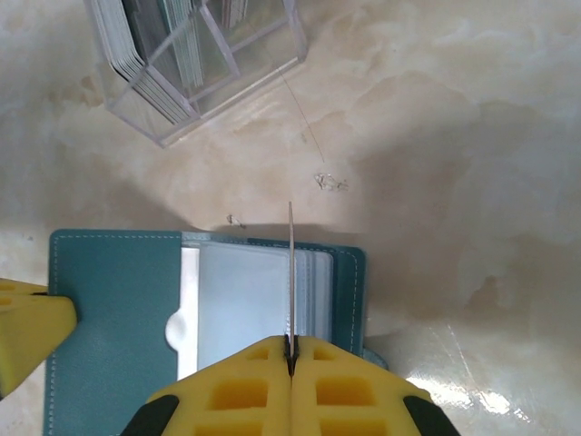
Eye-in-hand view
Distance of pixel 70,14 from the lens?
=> Approx. 0.232 m.
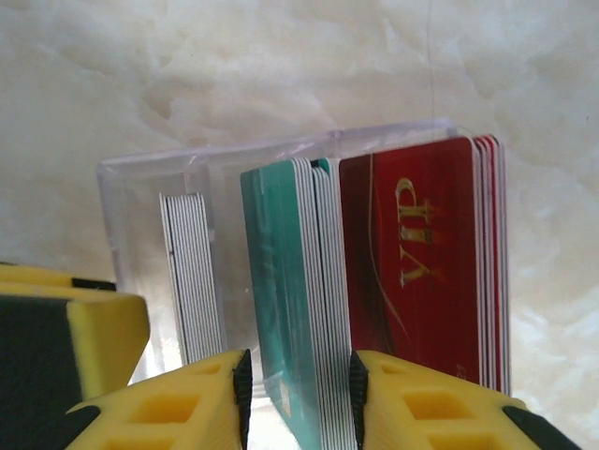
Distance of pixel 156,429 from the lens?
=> Approx. 0.057 m.
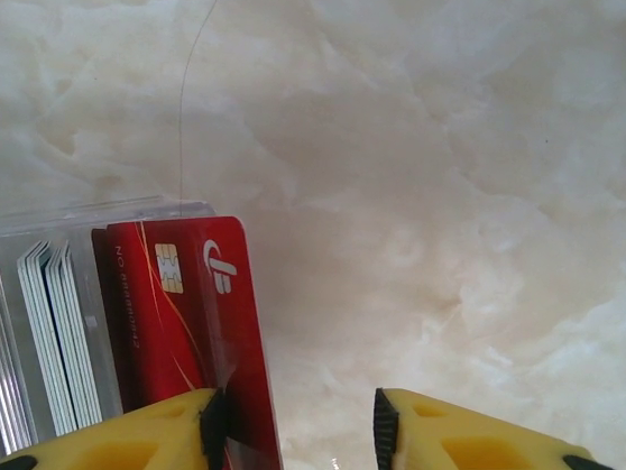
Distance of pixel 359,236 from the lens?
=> Approx. 0.167 m.
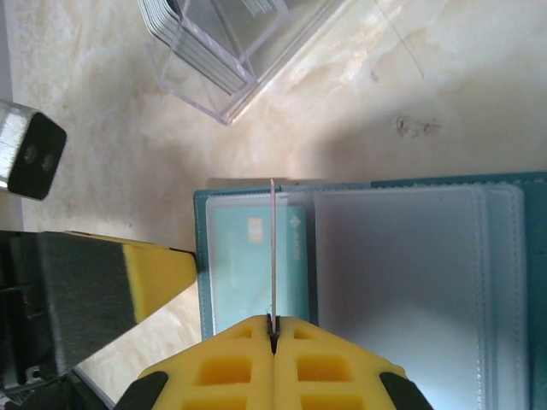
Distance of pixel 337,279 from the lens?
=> Approx. 0.127 m.
